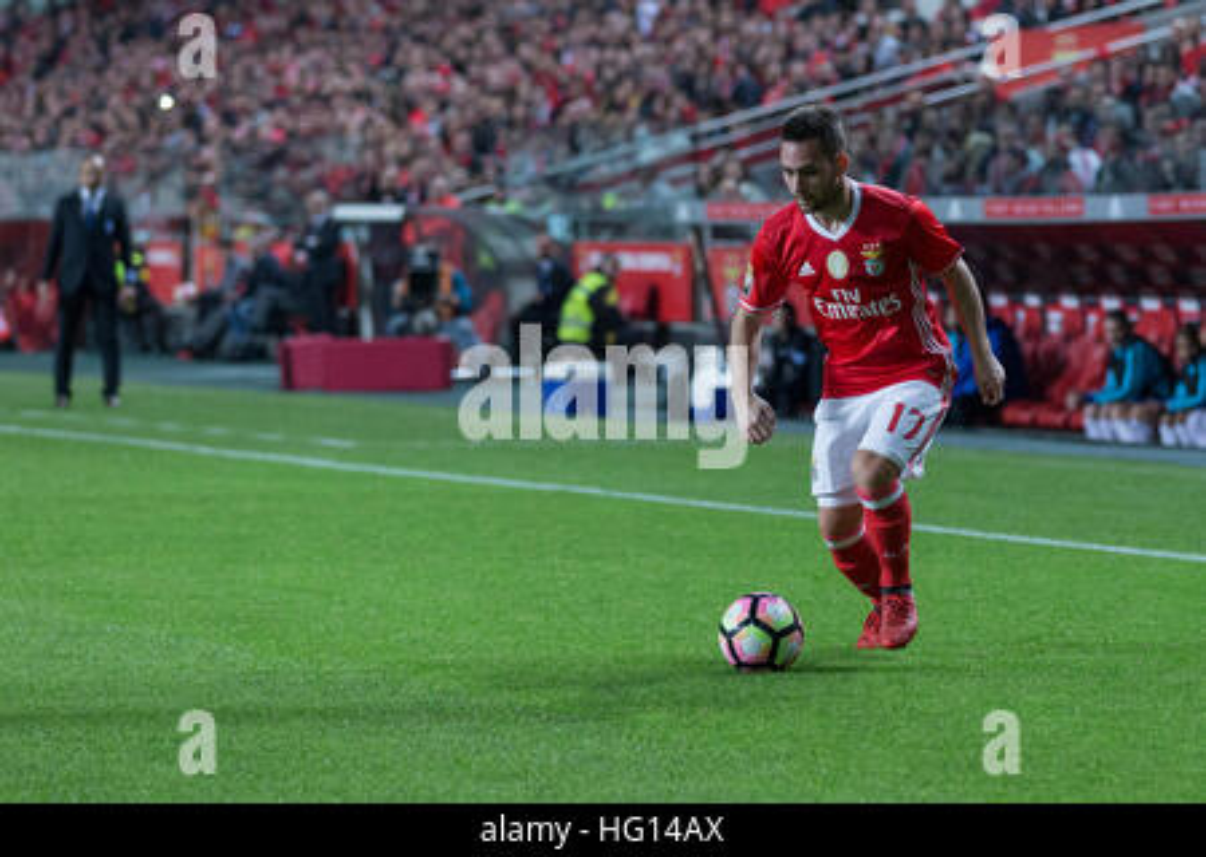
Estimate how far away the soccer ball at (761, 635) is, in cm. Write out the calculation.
Edges: (717, 632), (805, 632)
Real size ≈ 31.5 cm
Apparent size = 805 - 717 = 88 px
Focal length ≈ 2260 px
Distance from the camera = focal length × real size / apparent size = 2260 × 31.5 / 88 = 809.0 cm
